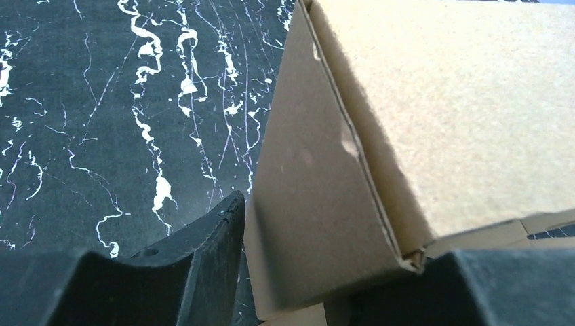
1. Let me know the depth of the spot at pixel <104, 153>. Reply in plain English.
The estimated depth of the spot at pixel <104, 153> from the camera is 226 mm.
2. Estimate the camera's range to the spot at pixel <161, 174>. Reply in plain English.
The camera depth at the spot at pixel <161, 174> is 227 mm.
3. Under 32 mm from the camera, the spot at pixel <366, 75>? (Y/N)
N
4. What's the camera depth reading for the spot at pixel <162, 189>? Reply in plain English.
The z-distance from the camera to the spot at pixel <162, 189> is 221 mm.
5. Nearer to camera: the spot at pixel <233, 219>, or the spot at pixel <136, 203>? Reply in plain English.
Looking at the spot at pixel <233, 219> and the spot at pixel <136, 203>, the camera sits closer to the spot at pixel <233, 219>.
6. Checking: how far is the spot at pixel <52, 31> from my camera right now? Reply in plain English.
The distance between the lens and the spot at pixel <52, 31> is 275 mm.
7. what's the real distance the spot at pixel <52, 31> to the spot at pixel <104, 153>
Reply in plain English.
From the spot at pixel <52, 31> to the spot at pixel <104, 153> it is 151 mm.
8. Estimate the true distance between the spot at pixel <161, 174> and the spot at pixel <136, 203>. Reply in plain English.
A string stretched from the spot at pixel <161, 174> to the spot at pixel <136, 203> would measure 28 mm.
